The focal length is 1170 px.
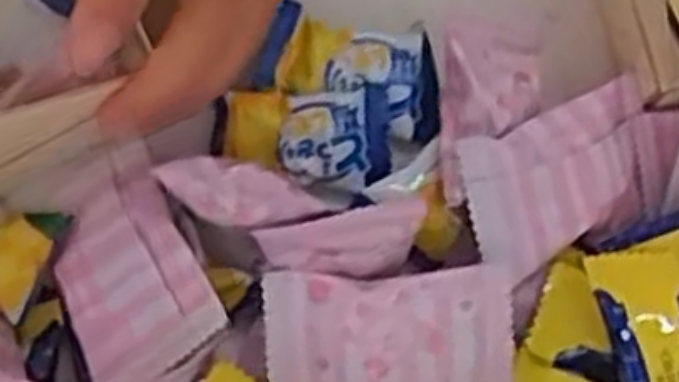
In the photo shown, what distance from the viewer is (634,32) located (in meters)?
0.325

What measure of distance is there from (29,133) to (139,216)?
38 millimetres

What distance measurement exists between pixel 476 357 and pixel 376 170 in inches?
2.57

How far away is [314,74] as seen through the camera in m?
0.346

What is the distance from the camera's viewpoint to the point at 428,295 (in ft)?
0.998

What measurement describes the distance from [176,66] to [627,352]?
13.8 cm

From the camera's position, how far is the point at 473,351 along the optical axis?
31.2 cm

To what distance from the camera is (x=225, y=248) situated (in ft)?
1.127

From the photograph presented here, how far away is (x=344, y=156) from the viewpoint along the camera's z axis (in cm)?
34.1

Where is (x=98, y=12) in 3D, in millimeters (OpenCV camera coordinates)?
(-56, -41, 267)

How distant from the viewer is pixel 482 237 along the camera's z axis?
0.315 m

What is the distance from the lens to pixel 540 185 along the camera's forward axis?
12.37 inches

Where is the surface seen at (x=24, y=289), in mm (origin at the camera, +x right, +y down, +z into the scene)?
(-87, 27, 327)

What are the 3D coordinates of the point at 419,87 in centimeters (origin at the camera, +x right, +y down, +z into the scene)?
(2.4, -3.0, 34.4)

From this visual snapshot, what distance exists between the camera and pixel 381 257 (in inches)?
12.09

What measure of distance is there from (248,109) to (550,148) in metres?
0.087
